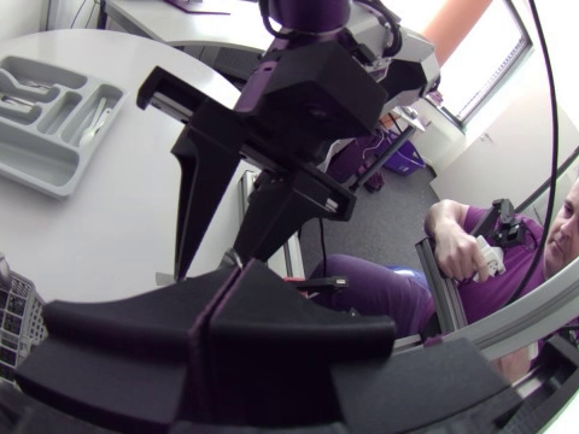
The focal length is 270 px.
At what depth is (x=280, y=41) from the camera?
0.512ft

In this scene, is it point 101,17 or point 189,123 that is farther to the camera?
point 101,17

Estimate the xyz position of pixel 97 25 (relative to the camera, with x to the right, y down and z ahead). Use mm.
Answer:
(-967, -982, 884)

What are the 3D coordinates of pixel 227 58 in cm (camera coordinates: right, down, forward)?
(-44.0, -118.0, 175.2)

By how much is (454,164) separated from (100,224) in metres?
3.605

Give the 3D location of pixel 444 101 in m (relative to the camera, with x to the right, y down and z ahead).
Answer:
(2.054, -1.420, 2.907)

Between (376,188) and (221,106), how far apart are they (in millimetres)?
2266

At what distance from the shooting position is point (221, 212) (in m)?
0.445

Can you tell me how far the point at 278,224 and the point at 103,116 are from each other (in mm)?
462

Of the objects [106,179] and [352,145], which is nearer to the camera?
[106,179]

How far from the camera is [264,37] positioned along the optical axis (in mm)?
1118

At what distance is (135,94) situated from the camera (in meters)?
0.485

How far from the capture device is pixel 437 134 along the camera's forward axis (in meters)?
3.082

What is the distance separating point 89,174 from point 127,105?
20.0cm

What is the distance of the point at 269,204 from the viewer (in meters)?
0.159

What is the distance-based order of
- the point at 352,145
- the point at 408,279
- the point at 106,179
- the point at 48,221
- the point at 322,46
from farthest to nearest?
the point at 352,145 → the point at 408,279 → the point at 106,179 → the point at 48,221 → the point at 322,46

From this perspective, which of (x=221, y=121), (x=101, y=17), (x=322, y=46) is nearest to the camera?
(x=322, y=46)

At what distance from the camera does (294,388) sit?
4.4 cm

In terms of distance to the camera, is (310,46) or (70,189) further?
(70,189)

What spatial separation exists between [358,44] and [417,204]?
2.835m

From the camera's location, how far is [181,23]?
2.669ft

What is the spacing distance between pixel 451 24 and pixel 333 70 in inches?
90.33

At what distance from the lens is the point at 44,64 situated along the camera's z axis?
1.054 ft
